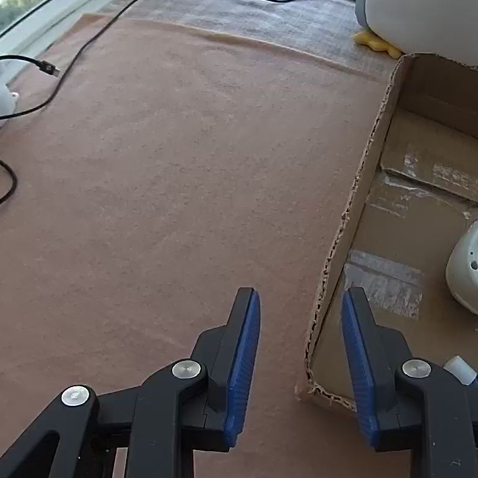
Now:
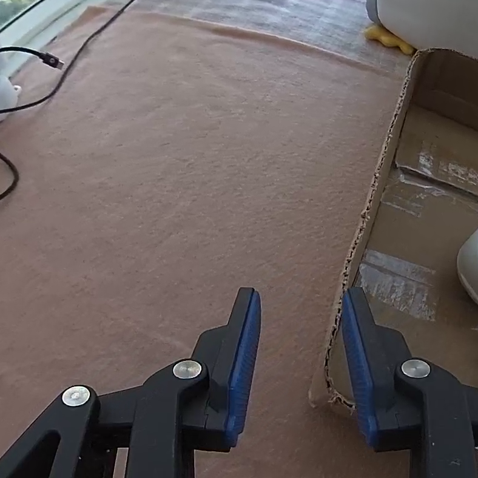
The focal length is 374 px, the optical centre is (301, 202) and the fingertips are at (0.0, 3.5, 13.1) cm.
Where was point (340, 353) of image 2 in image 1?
[334, 352]
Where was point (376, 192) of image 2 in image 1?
[357, 194]
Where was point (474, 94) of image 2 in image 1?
[458, 98]
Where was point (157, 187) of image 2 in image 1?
[151, 190]
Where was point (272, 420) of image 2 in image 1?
[260, 413]
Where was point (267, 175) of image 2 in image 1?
[256, 178]
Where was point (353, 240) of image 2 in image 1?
[334, 240]
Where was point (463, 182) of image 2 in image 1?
[447, 183]
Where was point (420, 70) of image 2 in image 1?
[404, 75]
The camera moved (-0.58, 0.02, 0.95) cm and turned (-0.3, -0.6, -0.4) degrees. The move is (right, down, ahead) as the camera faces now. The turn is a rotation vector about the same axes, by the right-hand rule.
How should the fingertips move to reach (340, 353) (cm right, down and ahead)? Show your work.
Match in image 1: (334, 352)
Lens distortion: too large to triangulate
Depth ≈ 18.5 cm
Right of the camera ≈ 2.0 cm
Down from the camera ≈ 8.0 cm
Offset = (right, down, depth) - fingertips = (2.0, 8.0, 18.5) - (0.0, 3.5, 13.1) = (2.0, 4.5, 5.4) cm
If I closed now, would that point be between the fingertips? no
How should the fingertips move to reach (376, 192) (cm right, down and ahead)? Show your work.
Match in image 1: (357, 194)
Lens distortion: small
Corrected for the turn = (357, 194) rotated by (0.3, 0.6, 0.4) degrees = (361, 192)
Parallax in x = 361 - 376 = -15 px
Pixels from centre = 361 - 301 = 60 px
Depth = (focal length × move right - pixels from centre × move ahead) / parallax = (374 × (-0.58) - 60 × 0.95) / (-15) = (-216.92 - 57) / (-15) = -273.92 / (-15) = 18.3 cm
Right of the camera = (x - centre x) × depth / focal length = (376 - 301) × 18.3 / 374 = 3.7 cm
Down from the camera = (y - centre y) × depth / focal length = (192 - 202) × 18.3 / 374 = -0.5 cm
Offset = (right, down, depth) - fingertips = (3.7, -0.5, 18.3) - (0.0, 3.5, 13.1) = (3.7, -4.0, 5.2) cm
If I closed now, would that point be between the fingertips? no
